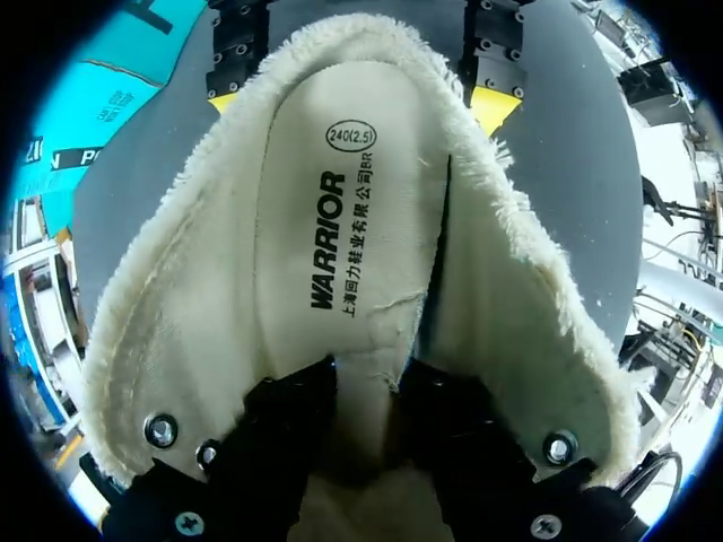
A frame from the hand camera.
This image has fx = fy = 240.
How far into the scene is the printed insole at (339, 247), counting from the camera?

8.1 cm.

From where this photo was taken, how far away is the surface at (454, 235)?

7.2 cm.

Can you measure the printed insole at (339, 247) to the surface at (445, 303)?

4.2 cm.

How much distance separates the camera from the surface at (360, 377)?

9.3 cm.

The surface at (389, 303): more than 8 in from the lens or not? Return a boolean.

False

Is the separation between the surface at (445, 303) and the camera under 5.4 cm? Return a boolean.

False

